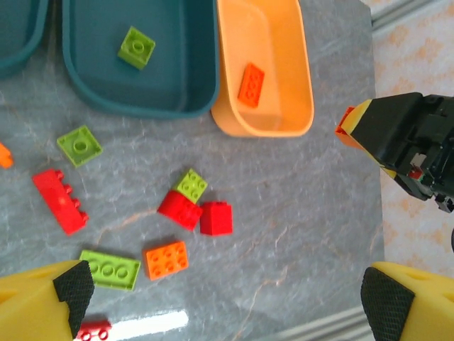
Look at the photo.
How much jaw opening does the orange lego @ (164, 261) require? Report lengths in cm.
3.2 cm
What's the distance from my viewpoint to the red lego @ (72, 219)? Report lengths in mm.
265 mm
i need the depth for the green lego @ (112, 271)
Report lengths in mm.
300 mm
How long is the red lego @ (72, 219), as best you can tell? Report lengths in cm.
6.2 cm
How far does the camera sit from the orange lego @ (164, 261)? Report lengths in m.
0.324 m
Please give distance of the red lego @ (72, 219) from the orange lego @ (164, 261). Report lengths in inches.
4.4 in
